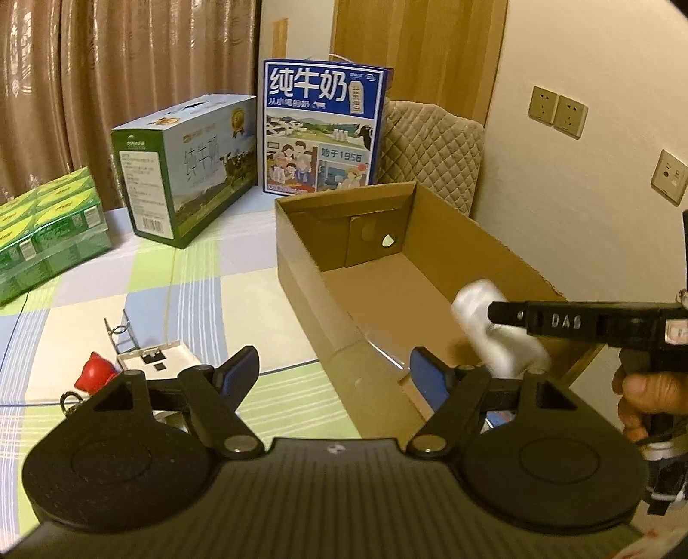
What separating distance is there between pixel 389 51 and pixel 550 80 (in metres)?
0.417

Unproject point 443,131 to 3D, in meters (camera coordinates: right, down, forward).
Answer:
(0.259, -0.346, 0.695)

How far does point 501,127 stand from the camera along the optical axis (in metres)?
0.753

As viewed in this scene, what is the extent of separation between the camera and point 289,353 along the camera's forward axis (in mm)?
356

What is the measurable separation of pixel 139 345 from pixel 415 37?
784mm

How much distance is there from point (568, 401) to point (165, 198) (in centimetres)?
50.1

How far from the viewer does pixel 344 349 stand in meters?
0.257

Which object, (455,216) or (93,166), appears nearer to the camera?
(455,216)

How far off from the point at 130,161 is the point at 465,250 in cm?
50.1

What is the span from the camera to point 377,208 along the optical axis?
430mm

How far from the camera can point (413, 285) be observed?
0.460 m

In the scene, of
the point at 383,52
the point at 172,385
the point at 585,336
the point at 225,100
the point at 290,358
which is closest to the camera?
the point at 172,385

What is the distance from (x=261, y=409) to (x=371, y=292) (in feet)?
0.723

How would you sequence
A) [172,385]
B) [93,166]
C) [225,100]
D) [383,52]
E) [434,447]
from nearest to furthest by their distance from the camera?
[434,447], [172,385], [225,100], [383,52], [93,166]

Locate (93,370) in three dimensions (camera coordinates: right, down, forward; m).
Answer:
(-0.251, 0.099, 0.253)

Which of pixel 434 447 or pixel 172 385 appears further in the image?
pixel 172 385

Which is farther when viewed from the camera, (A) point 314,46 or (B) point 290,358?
(A) point 314,46

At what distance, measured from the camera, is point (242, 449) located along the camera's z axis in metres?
0.057

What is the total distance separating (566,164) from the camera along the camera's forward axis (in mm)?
600

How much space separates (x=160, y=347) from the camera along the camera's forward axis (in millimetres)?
317

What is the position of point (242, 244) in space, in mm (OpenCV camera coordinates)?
(-151, -48, 505)

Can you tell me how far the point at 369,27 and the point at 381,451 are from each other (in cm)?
72.1

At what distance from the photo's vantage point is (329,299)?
0.258 m
